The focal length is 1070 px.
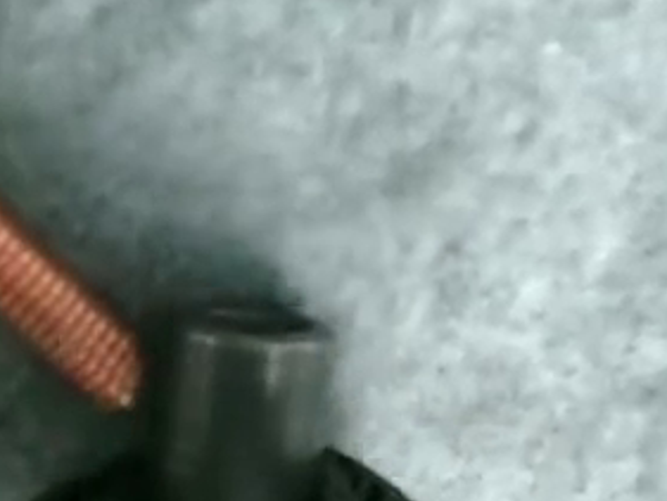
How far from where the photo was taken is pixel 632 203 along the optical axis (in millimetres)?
114

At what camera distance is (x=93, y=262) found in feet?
0.362

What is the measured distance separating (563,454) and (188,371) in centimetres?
4.5

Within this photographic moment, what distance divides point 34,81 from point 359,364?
4.5 centimetres

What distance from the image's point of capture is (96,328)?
0.104 meters

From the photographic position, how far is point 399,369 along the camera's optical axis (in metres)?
0.115

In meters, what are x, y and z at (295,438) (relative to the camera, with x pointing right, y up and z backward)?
(-0.004, -0.018, -0.100)

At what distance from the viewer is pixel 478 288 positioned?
0.374ft

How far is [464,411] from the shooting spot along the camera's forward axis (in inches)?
4.56

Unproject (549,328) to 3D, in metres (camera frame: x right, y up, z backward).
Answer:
(0.023, -0.008, -0.115)

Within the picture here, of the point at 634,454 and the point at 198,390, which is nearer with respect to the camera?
the point at 198,390

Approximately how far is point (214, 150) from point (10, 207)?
0.070 feet

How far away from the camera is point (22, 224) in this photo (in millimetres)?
103

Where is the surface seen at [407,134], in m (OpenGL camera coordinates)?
(0.008, 0.012, -0.111)

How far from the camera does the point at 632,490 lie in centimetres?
11.8

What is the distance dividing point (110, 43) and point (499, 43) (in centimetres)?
3.9

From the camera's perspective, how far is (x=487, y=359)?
4.53 inches
